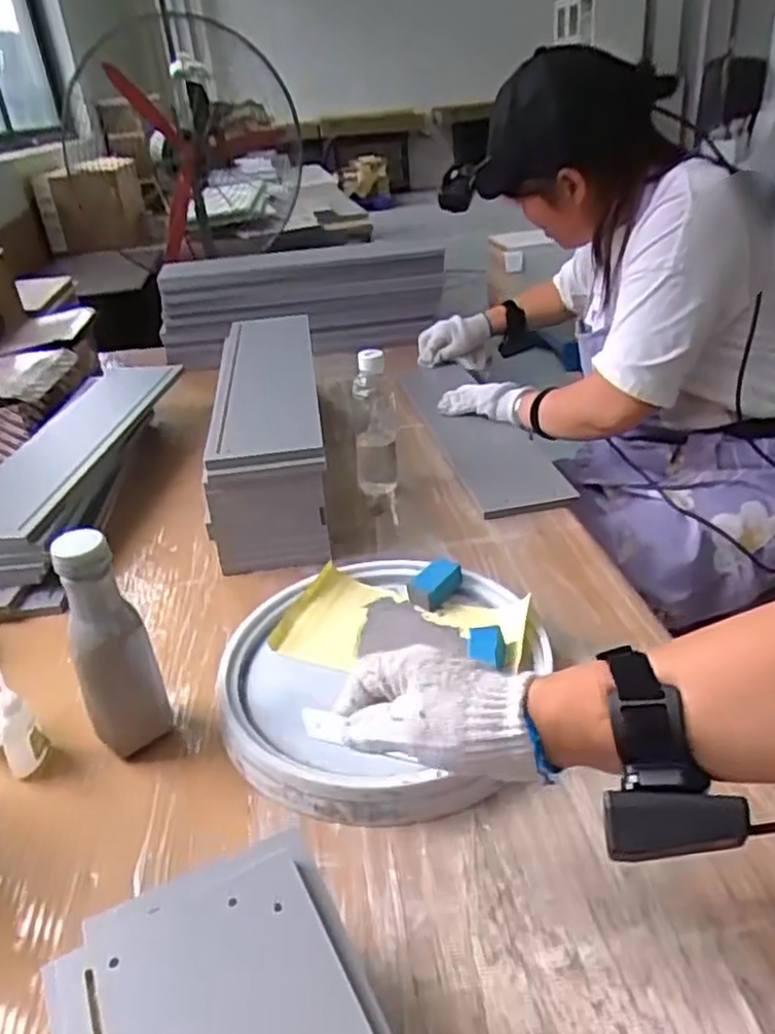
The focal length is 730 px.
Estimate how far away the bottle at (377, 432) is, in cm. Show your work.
Edges: (370, 348), (379, 497)
Actual span ≈ 19.7 cm
Span in the image = √((379 − 370)² + (497 − 348)²) = 149 px
Depth = focal length × actual span ÷ span in the image = 730 × 19.7 ÷ 149 = 96.5 cm
